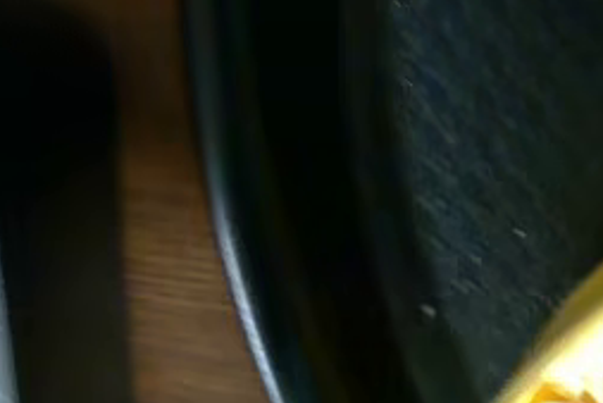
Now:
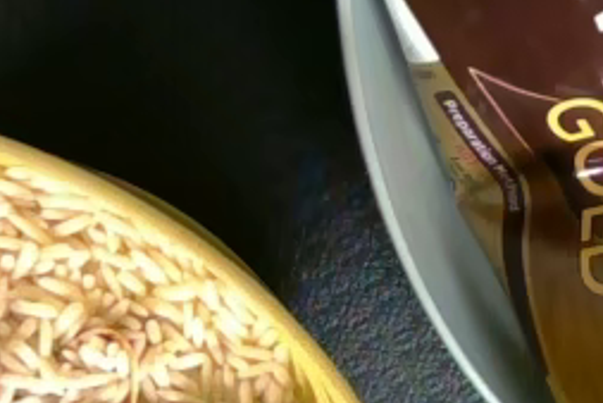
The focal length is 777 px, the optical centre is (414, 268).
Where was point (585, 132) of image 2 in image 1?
out of view
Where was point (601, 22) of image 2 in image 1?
out of view
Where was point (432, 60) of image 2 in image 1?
out of view
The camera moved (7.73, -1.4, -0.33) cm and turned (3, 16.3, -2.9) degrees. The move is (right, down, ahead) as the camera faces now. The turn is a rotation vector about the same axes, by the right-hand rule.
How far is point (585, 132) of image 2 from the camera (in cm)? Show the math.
In image 1: out of view, so can't triangulate
Depth: about 9.8 cm
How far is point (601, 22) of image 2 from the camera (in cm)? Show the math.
In image 1: out of view, so can't triangulate
Depth: about 9.0 cm
